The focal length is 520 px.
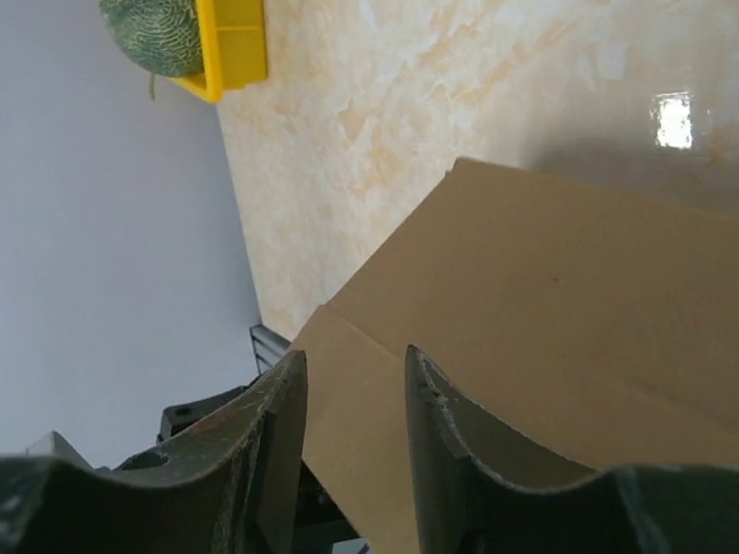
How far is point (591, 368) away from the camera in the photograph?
0.146 meters

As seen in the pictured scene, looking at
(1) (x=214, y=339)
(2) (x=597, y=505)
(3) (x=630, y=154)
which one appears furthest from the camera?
(1) (x=214, y=339)

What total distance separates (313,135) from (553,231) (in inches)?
12.39

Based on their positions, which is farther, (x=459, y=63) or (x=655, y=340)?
(x=459, y=63)

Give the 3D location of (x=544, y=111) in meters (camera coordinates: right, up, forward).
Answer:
(0.084, 0.079, 0.249)

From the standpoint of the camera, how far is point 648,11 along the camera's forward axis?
0.198 meters

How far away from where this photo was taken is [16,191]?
23.61 inches

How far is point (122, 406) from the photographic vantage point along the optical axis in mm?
701

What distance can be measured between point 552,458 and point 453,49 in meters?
0.263

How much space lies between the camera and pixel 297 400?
0.119m

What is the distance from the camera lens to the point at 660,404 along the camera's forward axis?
131 millimetres

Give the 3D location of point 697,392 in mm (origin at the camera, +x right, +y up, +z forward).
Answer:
(82, -29, 128)

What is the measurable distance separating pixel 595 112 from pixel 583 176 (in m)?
0.028

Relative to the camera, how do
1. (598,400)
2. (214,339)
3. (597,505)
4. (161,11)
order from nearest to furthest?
(597,505) → (598,400) → (161,11) → (214,339)

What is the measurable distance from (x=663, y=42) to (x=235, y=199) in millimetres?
618

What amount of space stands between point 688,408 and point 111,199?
67.8 centimetres

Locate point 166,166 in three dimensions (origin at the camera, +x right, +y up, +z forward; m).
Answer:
(-0.267, 0.145, 0.682)

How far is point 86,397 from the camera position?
2.213ft

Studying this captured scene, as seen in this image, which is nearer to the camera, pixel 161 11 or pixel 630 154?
pixel 630 154

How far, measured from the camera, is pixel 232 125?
62.3 centimetres

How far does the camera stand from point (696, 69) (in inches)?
7.44

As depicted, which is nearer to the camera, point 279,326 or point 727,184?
point 727,184

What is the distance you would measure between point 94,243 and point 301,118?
0.356 m
